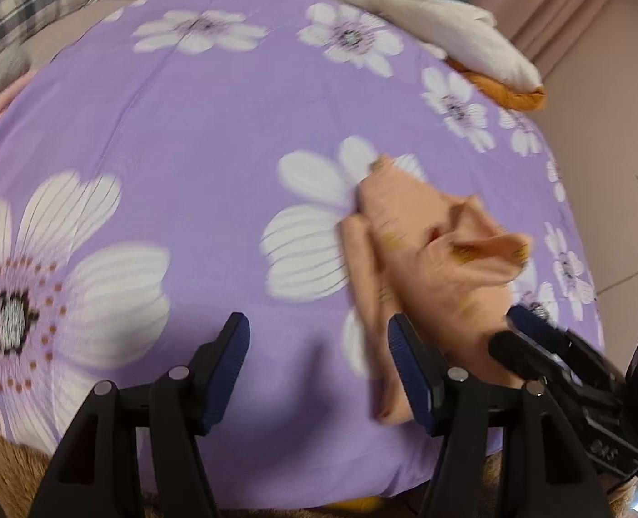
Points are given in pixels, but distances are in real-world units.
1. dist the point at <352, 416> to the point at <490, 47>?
0.852 metres
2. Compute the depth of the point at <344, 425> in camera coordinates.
0.167 metres
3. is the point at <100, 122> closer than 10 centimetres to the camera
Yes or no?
no
